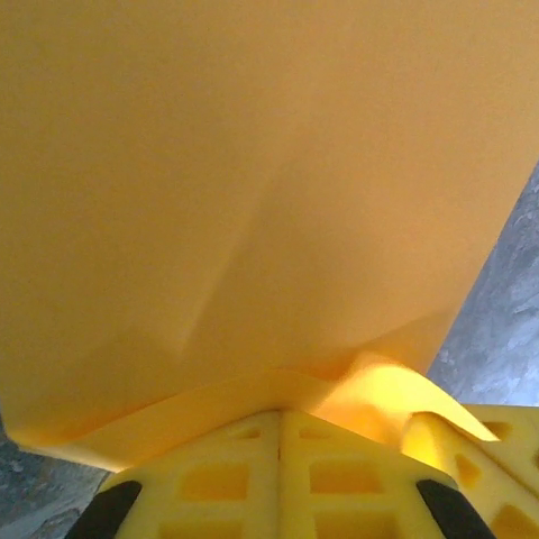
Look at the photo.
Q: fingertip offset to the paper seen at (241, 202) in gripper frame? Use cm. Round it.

Left: 0 cm, then up: 5 cm, then back: 1 cm

